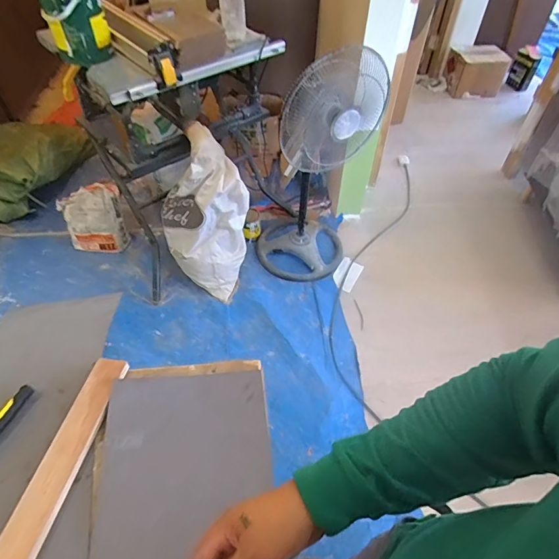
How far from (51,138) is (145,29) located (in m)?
1.309

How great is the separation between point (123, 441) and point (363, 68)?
129.7cm

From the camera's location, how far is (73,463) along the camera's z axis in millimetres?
601

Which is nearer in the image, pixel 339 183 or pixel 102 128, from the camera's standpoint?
pixel 102 128

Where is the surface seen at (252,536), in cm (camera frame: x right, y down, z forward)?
(-2.3, 22.5, 35.4)

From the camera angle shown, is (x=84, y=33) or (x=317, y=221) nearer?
(x=84, y=33)

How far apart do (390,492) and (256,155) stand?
2.396m

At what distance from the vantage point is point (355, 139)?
1612 mm

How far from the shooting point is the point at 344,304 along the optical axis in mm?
1812

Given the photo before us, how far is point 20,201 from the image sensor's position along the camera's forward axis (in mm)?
2143

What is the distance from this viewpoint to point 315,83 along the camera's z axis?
1315mm

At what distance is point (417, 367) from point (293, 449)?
2.155 feet

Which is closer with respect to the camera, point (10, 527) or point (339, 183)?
point (10, 527)

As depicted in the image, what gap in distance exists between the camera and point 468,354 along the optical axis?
184.2cm

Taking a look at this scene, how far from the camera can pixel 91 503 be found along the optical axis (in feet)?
1.926

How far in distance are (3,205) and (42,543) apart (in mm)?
2066

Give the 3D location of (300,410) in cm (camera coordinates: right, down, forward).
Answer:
(7.7, 48.3, 150.0)

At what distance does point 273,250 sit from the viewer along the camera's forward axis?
196.6cm

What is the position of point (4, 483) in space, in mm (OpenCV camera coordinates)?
(-407, 301, 599)

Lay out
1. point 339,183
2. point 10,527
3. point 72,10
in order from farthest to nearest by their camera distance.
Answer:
point 339,183 > point 72,10 > point 10,527

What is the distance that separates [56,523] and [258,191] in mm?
1807

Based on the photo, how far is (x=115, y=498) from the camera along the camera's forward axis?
0.600 meters

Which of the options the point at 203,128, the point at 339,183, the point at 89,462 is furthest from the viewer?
the point at 339,183
